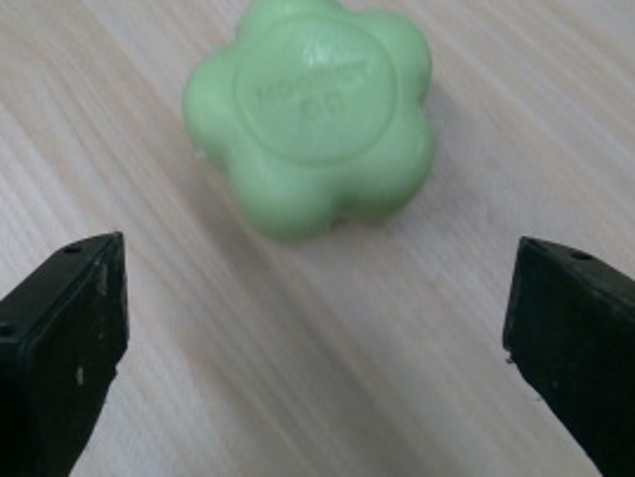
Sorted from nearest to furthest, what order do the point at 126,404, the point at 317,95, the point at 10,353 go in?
1. the point at 10,353
2. the point at 317,95
3. the point at 126,404

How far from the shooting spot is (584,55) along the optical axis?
16.6 centimetres

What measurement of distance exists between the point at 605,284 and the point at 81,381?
0.257 ft

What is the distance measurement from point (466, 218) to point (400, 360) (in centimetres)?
4.6

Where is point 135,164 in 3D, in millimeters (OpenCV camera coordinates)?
(-55, -23, 150)

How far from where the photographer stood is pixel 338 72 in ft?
0.393

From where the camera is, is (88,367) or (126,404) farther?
(126,404)

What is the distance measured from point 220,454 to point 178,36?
12.6 cm

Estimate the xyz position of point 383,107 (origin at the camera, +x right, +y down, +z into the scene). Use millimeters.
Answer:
(15, -30, 120)

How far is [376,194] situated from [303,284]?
0.131ft

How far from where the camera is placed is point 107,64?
15.4 cm

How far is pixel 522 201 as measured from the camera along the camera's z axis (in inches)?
6.20

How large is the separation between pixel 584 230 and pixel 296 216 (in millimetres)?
91

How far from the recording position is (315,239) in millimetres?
151

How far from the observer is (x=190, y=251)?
5.81 inches

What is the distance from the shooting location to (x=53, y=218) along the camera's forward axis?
0.146m

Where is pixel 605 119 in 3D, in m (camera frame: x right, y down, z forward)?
(0.087, -0.036, 0.163)

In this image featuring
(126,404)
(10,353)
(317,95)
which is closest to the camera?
(10,353)

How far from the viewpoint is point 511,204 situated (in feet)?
0.515

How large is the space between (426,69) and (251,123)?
4.6cm

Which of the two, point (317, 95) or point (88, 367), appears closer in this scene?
point (88, 367)

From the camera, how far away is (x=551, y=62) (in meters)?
0.165
